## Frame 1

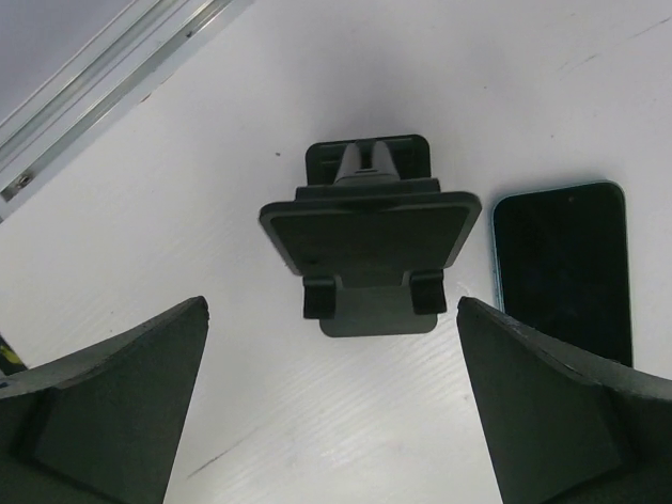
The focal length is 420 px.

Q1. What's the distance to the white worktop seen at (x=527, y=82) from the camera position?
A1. Roughly 22.8 cm.

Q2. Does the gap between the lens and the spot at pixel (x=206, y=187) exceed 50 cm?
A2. No.

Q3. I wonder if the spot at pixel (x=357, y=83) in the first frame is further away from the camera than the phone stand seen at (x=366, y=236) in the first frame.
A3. Yes.

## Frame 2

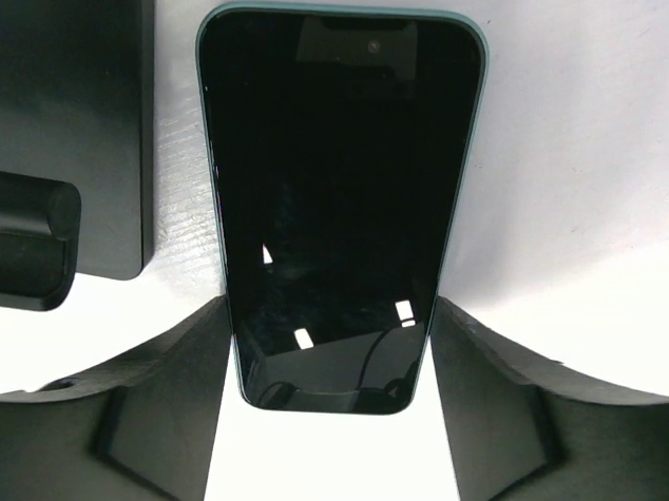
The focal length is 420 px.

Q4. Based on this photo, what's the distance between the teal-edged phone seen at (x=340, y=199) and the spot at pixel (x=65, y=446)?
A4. Roughly 8.4 cm.

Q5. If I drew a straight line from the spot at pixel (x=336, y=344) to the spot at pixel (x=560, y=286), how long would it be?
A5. Roughly 8.1 cm.

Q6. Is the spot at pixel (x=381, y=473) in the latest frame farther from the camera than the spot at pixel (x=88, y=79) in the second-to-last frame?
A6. No.

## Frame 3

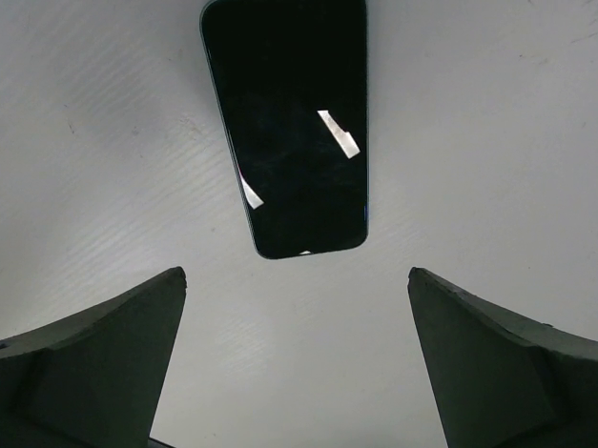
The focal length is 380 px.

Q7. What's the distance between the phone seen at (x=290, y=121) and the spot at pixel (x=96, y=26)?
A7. Roughly 9.2 cm.

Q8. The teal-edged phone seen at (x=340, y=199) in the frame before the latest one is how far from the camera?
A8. Roughly 11.8 cm.

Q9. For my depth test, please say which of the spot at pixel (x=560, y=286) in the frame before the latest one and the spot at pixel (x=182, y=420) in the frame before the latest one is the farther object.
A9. The spot at pixel (x=560, y=286) in the frame before the latest one.

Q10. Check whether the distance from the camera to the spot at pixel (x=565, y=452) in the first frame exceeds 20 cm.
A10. No.

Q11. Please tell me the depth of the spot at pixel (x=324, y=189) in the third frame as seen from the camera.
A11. Roughly 20.9 cm.

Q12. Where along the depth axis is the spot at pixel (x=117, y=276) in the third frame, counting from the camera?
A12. Roughly 24.5 cm.

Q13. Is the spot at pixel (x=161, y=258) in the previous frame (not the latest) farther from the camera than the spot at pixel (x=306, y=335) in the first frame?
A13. No.

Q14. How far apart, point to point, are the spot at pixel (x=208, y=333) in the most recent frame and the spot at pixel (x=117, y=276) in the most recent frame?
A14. Roughly 8.2 cm.

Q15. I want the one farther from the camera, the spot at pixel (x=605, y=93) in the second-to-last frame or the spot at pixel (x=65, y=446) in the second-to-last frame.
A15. The spot at pixel (x=605, y=93) in the second-to-last frame.

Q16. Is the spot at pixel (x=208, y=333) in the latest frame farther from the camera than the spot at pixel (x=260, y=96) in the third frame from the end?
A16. Yes.

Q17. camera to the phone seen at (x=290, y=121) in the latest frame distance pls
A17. Roughly 18.4 cm.

